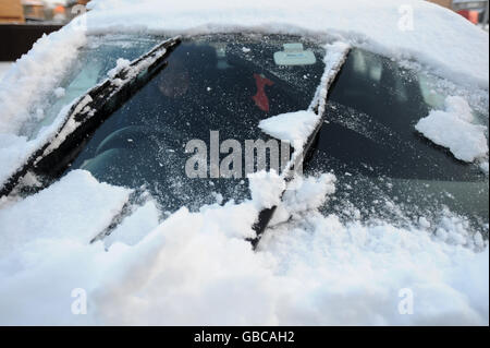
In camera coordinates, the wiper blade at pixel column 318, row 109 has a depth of 1.3m.
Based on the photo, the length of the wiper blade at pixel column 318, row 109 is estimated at 0.5m.
